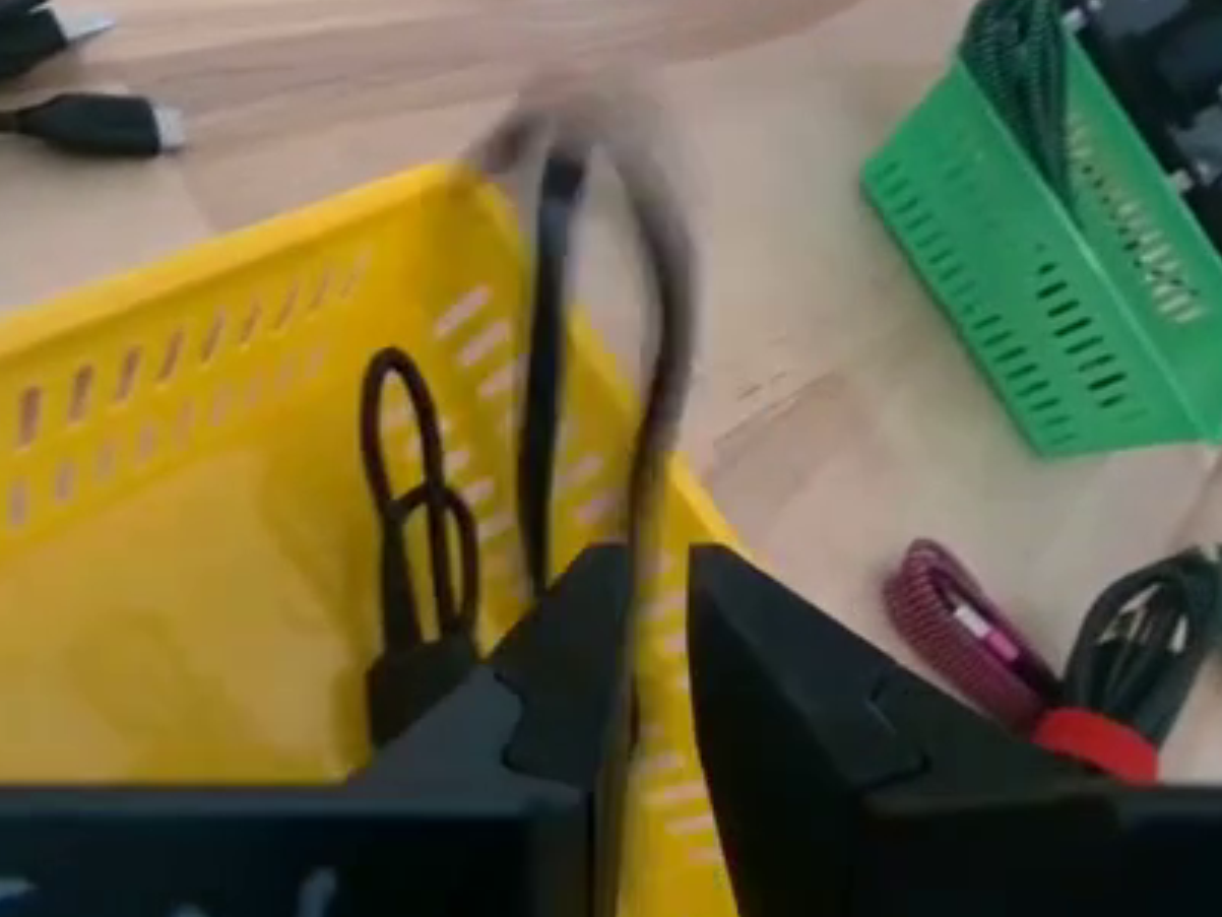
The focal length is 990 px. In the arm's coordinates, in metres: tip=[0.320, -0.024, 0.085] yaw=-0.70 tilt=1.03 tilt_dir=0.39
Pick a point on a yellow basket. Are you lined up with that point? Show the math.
Yellow basket: at (35, 522)
Where the gripper would land if it went straight down: (324, 733)
Error right in the picture ≈ -0.053 m
Error up in the picture ≈ 0.023 m
Picture right, in the arm's axes = (cos(yaw), sin(yaw)) = (cos(-0.70), sin(-0.70)) = (0.765, -0.644)
Picture up, in the arm's axes = (-sin(yaw), cos(yaw)) = (0.644, 0.765)
Move = error right × picture right + error up × picture up = -0.053 × (0.765, -0.644) + 0.023 × (0.644, 0.765) = (-0.026, 0.052) m
Goal = tip + move = (0.320, -0.024) + (-0.026, 0.052) = (0.294, 0.028) m
Length of the move = √((-0.026)² + 0.052²) = 0.058 m
Lined up (within 0.02 m)? 0.058 ≥ 0.02, so no
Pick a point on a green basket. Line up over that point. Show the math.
Green basket: at (1092, 297)
Where the gripper would land if it went straight down: (324, 733)
Error right in the picture ≈ 0.212 m
Error up in the picture ≈ 0.151 m
Picture right, in the arm's axes = (cos(yaw), sin(yaw)) = (cos(-0.70), sin(-0.70)) = (0.765, -0.644)
Picture up, in the arm's axes = (-sin(yaw), cos(yaw)) = (0.644, 0.765)
Move = error right × picture right + error up × picture up = 0.212 × (0.765, -0.644) + 0.151 × (0.644, 0.765) = (0.259, -0.021) m
Goal = tip + move = (0.320, -0.024) + (0.259, -0.021) = (0.579, -0.045) m
Length of the move = √(0.259² + (-0.021)²) = 0.260 m
Lined up already (within 0.02 m)? 0.260 ≥ 0.02, so no
